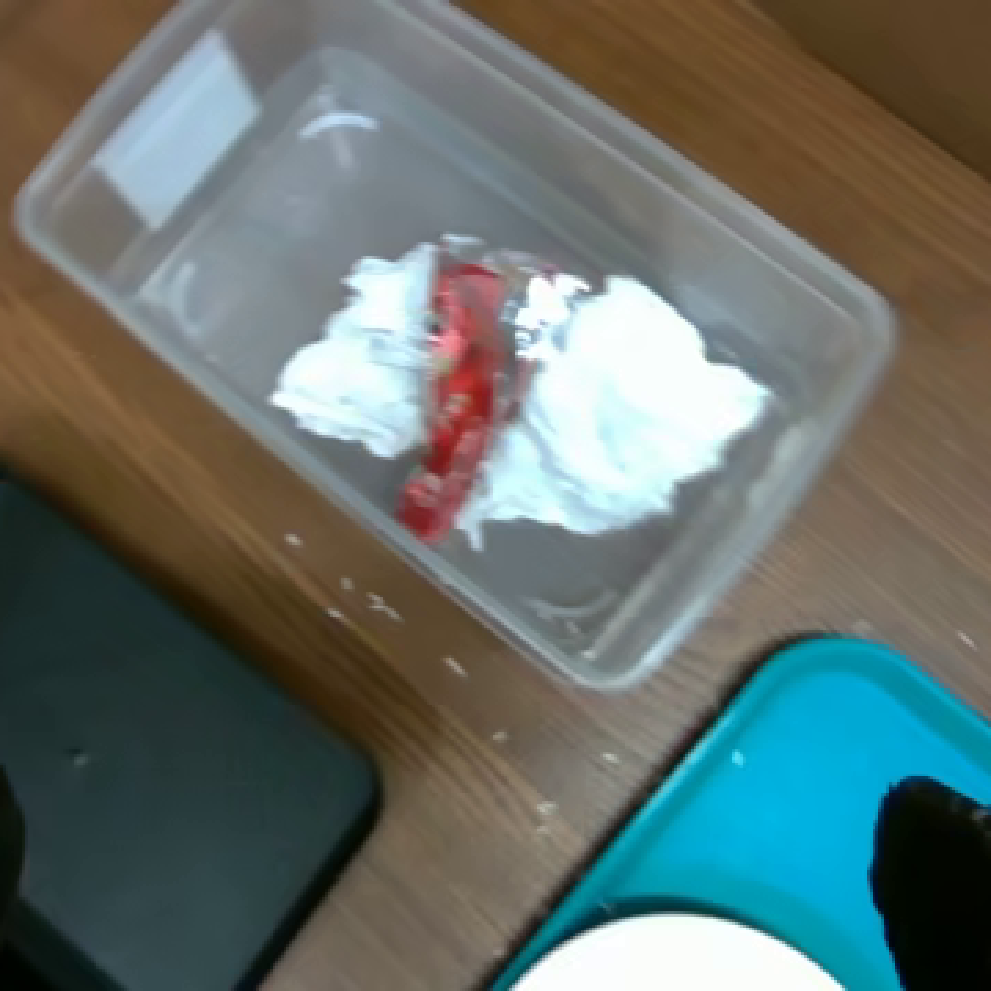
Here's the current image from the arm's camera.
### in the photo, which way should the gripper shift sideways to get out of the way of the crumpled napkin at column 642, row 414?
Left.

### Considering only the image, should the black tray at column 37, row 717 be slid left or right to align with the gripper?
Right.

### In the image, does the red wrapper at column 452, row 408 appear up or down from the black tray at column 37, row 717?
Up.

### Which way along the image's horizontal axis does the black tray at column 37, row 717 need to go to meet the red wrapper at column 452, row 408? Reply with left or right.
Right.

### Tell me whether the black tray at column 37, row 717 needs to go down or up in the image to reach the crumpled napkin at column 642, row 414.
Up.

